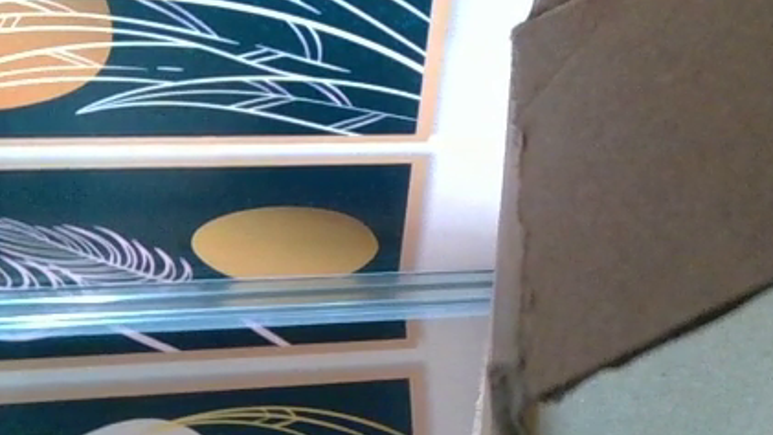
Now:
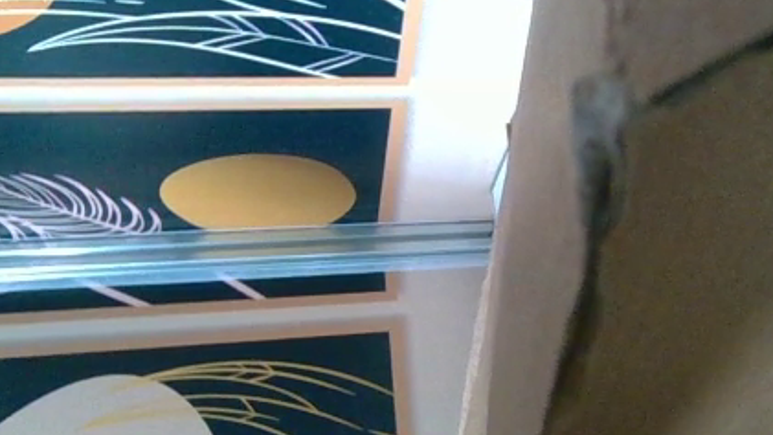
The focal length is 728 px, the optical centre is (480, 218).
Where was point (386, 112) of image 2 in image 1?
[406, 167]
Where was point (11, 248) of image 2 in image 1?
[50, 295]
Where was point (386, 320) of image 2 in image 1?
[406, 367]
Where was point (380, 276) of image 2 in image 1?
[401, 323]
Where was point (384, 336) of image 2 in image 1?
[404, 383]
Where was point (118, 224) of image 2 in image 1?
[151, 273]
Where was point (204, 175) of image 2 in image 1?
[234, 226]
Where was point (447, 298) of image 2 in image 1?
[465, 345]
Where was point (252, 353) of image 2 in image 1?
[276, 398]
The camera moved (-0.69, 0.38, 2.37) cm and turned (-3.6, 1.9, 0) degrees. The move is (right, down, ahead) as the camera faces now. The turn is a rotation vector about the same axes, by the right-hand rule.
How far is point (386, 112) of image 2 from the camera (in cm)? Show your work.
Match in image 1: (406, 167)
Lens distortion: small
With the camera's turn undone = (406, 167) rotated by (3.6, -1.9, 0) degrees = (381, 120)
Disparity in y = 120 − 112 = 8 px, too small to triangulate
Depth by eye ≈ 59.6 cm
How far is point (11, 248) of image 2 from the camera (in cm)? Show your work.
Match in image 1: (50, 295)
Lens distortion: small
With the camera's turn undone = (50, 295) rotated by (3.6, -1.9, 0) degrees = (19, 250)
Disparity in x = 19 − 11 = 8 px, too small to triangulate
Depth by eye ≈ 70.6 cm
